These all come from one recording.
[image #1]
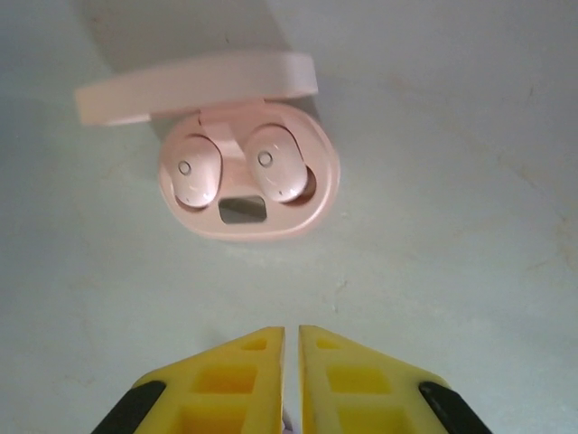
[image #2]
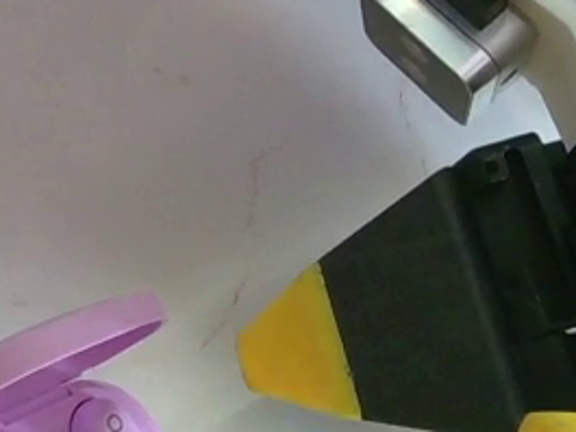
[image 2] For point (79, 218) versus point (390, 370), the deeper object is point (79, 218).
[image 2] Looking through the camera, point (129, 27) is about 13 inches away.
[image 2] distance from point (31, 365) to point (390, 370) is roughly 3 inches
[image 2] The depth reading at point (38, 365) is 7 inches.
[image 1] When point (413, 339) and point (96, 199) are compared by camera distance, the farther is point (96, 199).
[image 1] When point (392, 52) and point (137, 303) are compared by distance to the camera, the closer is point (392, 52).
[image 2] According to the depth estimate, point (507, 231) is 8 inches from the camera.
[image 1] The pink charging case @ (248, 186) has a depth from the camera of 4 inches.
